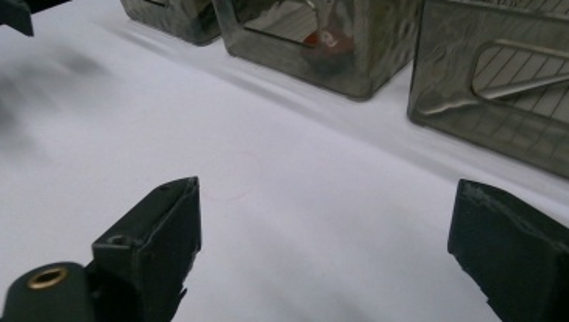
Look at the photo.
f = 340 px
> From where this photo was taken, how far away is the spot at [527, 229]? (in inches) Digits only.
2.7
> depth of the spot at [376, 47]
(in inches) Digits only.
8.3
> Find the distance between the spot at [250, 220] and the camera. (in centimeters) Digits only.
17.6
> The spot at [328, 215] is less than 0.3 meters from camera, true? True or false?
True.
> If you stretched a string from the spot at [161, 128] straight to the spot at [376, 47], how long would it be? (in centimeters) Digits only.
15.7
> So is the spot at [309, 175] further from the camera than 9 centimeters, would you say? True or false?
True.
